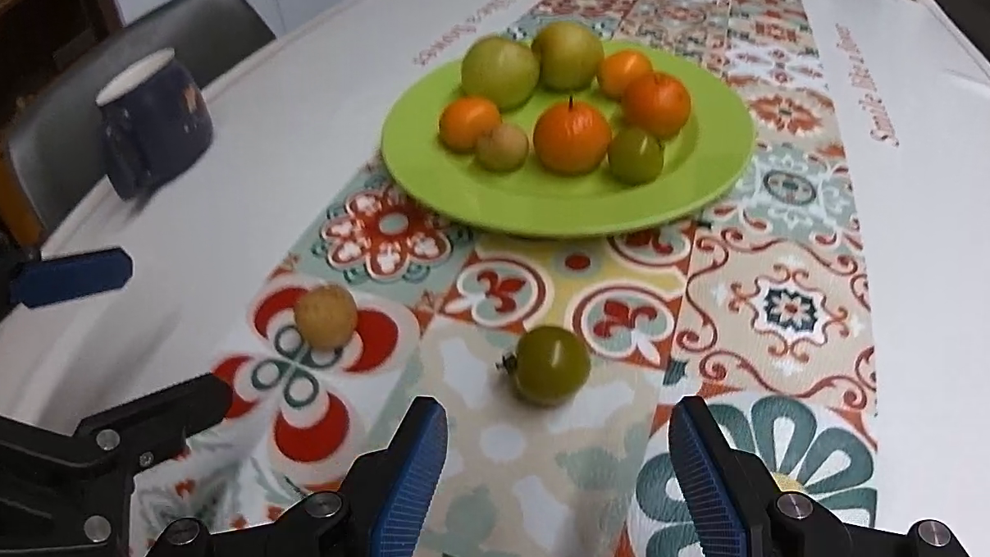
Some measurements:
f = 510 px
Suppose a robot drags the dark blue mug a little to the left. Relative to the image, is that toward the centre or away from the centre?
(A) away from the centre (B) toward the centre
(A)
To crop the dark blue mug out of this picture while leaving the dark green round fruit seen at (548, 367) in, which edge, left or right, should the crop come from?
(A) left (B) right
(A)
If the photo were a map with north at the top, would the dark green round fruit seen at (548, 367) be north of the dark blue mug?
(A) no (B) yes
(A)
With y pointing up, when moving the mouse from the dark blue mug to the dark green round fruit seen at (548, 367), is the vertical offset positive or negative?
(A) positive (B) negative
(B)
